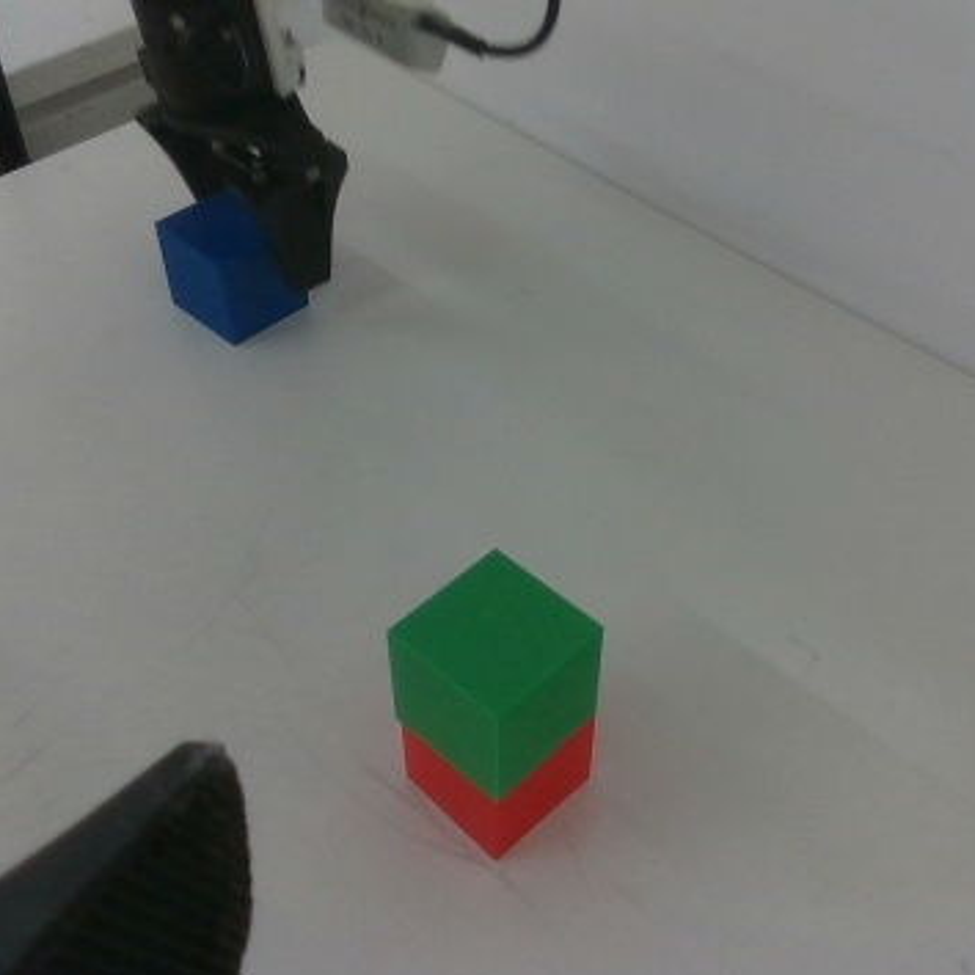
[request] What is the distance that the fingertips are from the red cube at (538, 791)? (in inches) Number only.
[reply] 13.5
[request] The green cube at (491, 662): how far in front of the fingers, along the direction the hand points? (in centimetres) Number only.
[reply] 25.4
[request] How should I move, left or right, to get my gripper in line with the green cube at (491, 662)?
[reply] left
